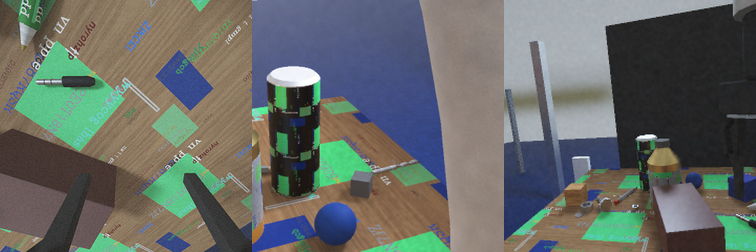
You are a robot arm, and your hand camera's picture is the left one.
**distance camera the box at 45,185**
The camera is 5.4 inches from the box at 45,185.

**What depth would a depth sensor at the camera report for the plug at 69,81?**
Somewhere near 6.2 inches.

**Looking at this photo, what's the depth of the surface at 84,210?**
I'd estimate 5.8 inches.

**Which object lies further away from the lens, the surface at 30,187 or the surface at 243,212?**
The surface at 243,212 is deeper.

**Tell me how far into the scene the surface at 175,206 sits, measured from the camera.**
9.7 inches.

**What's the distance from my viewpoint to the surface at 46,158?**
Around 6.6 inches.

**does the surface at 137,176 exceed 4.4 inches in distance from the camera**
yes

